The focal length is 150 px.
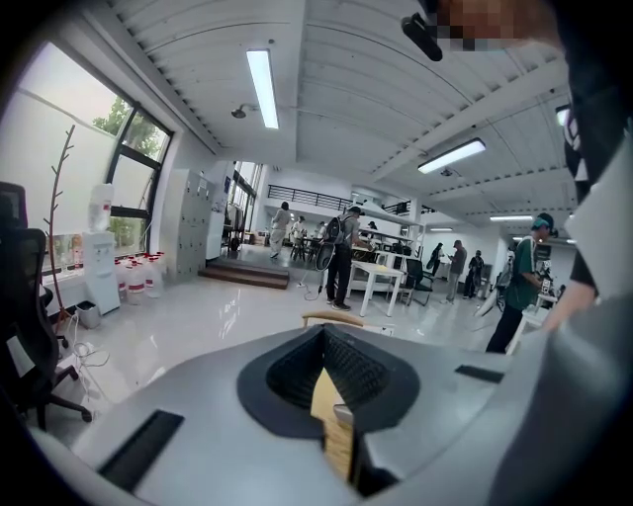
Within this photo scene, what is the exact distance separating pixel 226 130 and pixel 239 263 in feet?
9.38

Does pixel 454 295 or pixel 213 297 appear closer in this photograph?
pixel 213 297

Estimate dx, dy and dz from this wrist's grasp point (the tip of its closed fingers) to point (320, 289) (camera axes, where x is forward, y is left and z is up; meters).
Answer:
(2.825, -0.021, -0.702)

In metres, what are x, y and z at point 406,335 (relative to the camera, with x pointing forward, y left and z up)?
(1.691, -1.180, -1.138)

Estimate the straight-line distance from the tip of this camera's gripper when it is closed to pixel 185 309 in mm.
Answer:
2217

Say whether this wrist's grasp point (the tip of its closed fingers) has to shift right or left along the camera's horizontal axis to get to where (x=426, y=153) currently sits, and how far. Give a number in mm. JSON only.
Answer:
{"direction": "right", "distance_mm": 1760}

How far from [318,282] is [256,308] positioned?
5.996 ft

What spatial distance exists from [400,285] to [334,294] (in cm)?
153.3

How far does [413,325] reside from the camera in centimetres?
196.7

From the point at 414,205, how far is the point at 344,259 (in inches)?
120.01

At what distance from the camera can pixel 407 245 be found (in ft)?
12.15

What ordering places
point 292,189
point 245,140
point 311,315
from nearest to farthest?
point 311,315 → point 245,140 → point 292,189

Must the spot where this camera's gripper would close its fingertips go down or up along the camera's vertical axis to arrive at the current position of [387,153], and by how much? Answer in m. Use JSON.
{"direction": "up", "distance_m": 1.951}

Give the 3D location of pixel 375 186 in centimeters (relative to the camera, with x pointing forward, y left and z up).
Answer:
(348.2, -141.5, 166.1)

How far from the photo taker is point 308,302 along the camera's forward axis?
241.5 centimetres

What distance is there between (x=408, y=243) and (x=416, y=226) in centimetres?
52.2

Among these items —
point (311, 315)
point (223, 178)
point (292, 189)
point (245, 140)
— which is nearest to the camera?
point (311, 315)

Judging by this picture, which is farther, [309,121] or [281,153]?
[281,153]

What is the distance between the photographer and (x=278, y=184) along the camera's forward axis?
4.68m

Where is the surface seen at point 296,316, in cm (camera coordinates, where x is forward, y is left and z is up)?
(194.2, 32.0, -90.0)

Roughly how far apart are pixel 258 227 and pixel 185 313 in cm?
375.6

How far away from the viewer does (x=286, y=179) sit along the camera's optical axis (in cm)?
460.5

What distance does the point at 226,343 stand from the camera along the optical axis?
1.18 metres

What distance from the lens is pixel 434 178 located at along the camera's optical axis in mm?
2707

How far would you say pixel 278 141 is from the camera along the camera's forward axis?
2.61 meters

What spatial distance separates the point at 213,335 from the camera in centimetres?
121.1

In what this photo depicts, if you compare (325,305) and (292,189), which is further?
(292,189)
